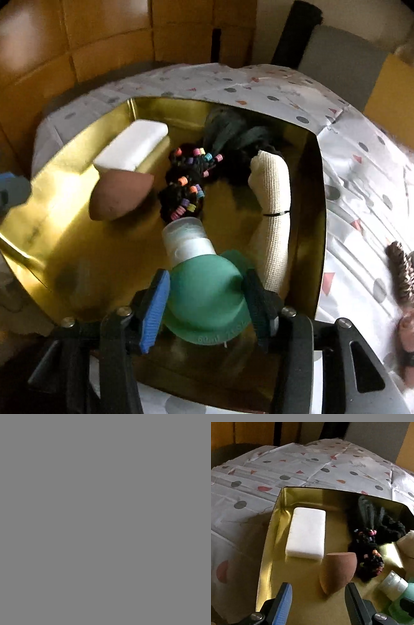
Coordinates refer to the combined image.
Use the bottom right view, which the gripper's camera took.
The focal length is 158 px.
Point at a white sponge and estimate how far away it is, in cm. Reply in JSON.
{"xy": [307, 532], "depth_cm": 25.4}
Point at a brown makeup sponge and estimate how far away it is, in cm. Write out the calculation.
Pixel: (338, 570)
Endpoints: (338, 552), (338, 590)
Apparent size = 590 − 552 = 38 px
Real size ≈ 5.0 cm
Distance = focal length × real size / apparent size = 158 × 5.0 / 38 = 20.8 cm
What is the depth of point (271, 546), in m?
0.229
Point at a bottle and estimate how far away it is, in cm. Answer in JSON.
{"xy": [401, 591], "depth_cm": 19.4}
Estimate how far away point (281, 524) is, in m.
0.285
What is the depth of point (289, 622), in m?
0.182
